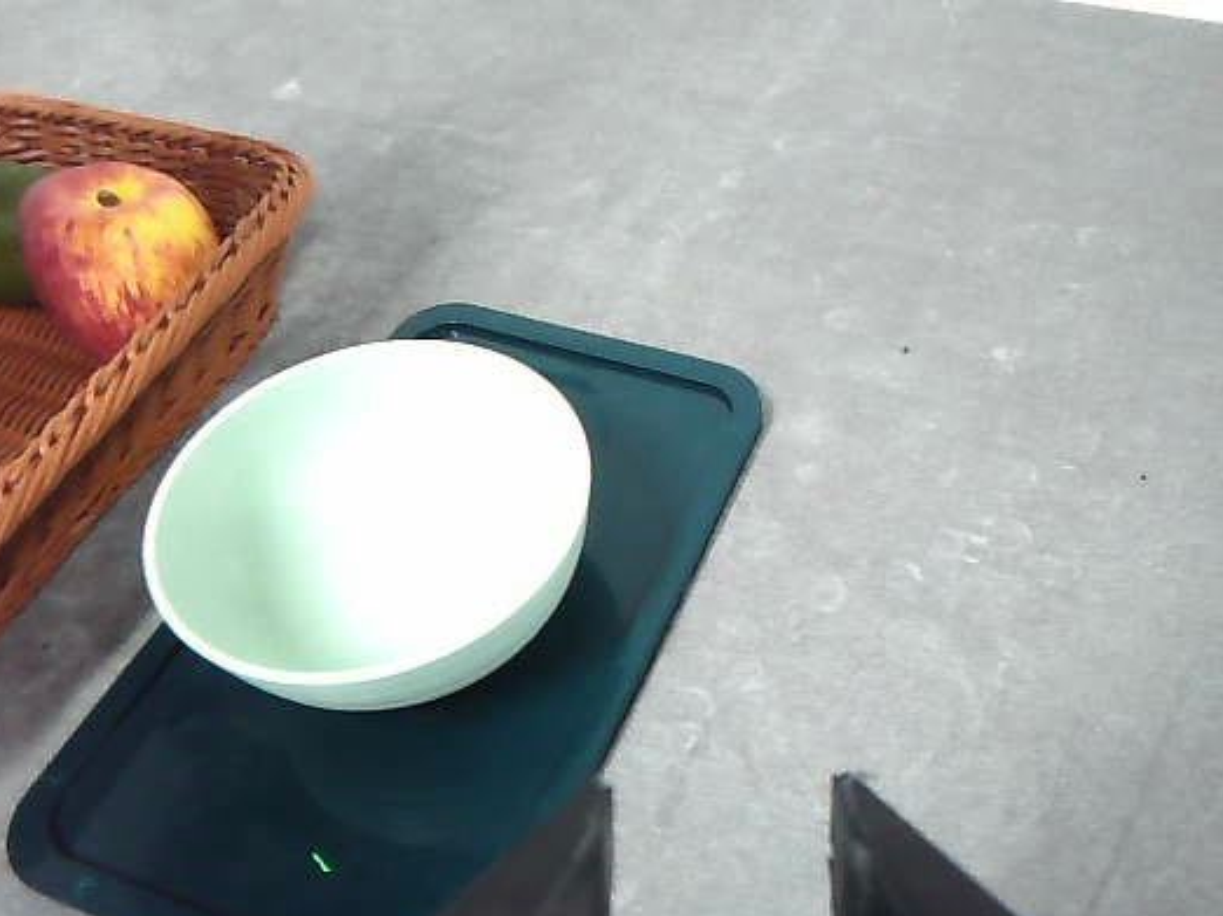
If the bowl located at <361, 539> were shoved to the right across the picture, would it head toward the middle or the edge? The middle
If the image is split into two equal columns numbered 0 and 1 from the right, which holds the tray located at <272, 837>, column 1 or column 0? Column 1
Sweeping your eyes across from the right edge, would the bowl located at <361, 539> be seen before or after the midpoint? After
